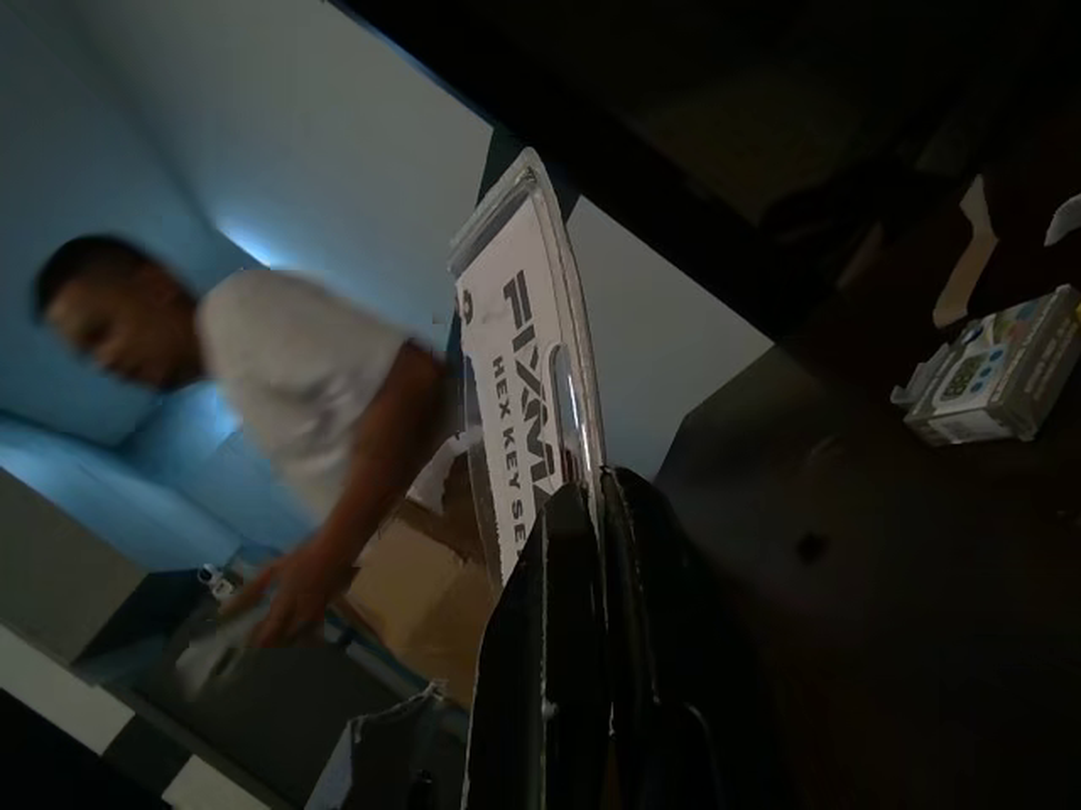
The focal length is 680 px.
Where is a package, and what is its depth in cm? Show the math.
Location: (997, 383)
Endpoints: (957, 442), (1062, 285)
Size in the image = √((1062 - 957)² + (442 - 285)²) = 189 px
Physical size ≈ 9.0 cm
Depth = focal length · physical size / size in the image = 680 · 9.0 / 189 = 32.4 cm
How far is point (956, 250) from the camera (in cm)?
51.5
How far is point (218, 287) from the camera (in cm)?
92.6
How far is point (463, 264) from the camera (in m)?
0.176
